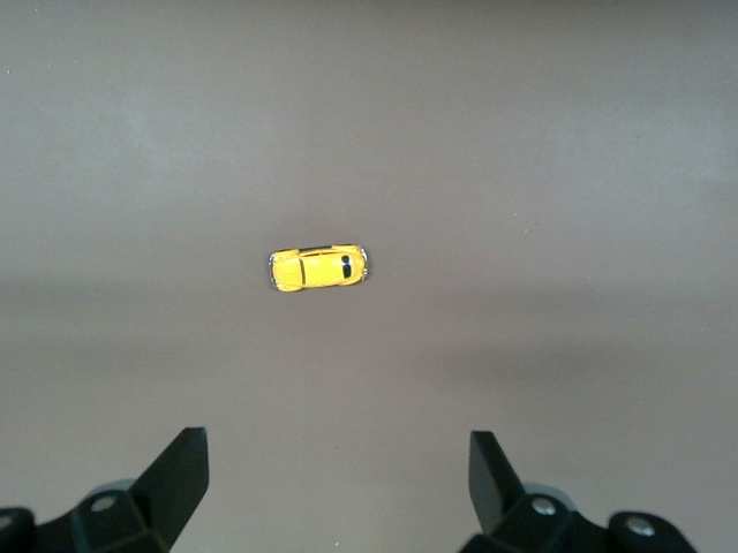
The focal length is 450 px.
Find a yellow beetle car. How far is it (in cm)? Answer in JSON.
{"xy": [326, 265], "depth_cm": 49.3}
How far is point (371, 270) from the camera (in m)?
0.531
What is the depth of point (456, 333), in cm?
54.4
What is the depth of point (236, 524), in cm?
58.5
